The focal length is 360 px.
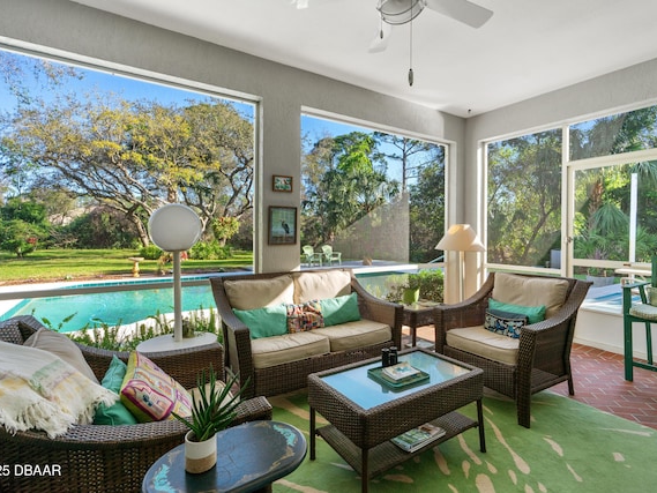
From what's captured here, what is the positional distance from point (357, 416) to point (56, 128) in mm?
3030

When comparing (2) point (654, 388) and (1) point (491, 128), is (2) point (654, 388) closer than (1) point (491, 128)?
Yes

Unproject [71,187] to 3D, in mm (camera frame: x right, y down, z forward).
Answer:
(-2026, -464, 2872)

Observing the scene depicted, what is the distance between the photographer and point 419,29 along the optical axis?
2859mm

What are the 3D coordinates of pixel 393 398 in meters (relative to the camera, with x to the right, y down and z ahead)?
(0.33, 0.77, 1.80)

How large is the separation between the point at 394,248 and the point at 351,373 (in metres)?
2.72

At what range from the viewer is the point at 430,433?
6.33 feet

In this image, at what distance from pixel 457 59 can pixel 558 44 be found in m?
0.83

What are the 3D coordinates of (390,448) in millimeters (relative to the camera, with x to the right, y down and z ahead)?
(325, 1048, 1849)

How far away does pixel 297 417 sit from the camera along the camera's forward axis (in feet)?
8.14

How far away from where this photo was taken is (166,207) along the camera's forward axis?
235 cm

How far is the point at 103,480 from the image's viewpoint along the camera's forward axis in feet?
3.71

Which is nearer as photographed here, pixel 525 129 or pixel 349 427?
pixel 349 427

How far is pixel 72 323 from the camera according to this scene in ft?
9.71

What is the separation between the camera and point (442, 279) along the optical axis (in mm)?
5066

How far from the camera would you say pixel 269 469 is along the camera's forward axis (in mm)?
1032

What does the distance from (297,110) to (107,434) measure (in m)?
3.20

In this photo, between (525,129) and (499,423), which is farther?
(525,129)

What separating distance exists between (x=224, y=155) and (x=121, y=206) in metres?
1.00

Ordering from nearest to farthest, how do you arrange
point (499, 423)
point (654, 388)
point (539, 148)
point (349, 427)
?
point (349, 427) < point (499, 423) < point (654, 388) < point (539, 148)

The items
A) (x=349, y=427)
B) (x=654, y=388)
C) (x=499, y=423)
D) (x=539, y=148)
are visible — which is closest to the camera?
(x=349, y=427)

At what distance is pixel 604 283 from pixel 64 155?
5.30 m

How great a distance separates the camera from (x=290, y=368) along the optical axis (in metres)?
2.61
